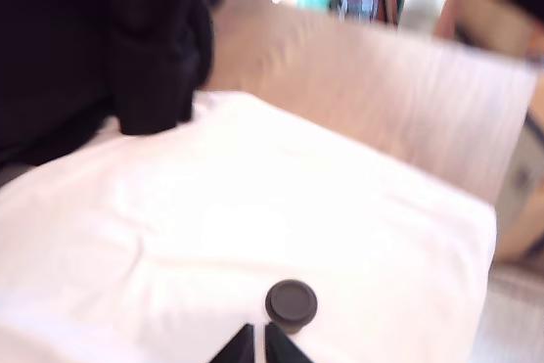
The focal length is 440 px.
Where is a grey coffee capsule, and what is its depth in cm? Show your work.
Pixel: (293, 303)
Endpoints: (273, 286), (309, 322)
Span in the image = √((309 - 273)² + (322 - 286)²) = 51 px
True span ≈ 3.6 cm
Distance from the camera = focal length · true span / span in the image = 440 · 3.6 / 51 = 31.1 cm
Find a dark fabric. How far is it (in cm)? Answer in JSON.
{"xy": [33, 79], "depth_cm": 33.3}
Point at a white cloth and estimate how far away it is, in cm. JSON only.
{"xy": [168, 245], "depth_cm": 36.5}
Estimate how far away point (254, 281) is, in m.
0.346
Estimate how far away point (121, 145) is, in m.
0.414
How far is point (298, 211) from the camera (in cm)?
37.5
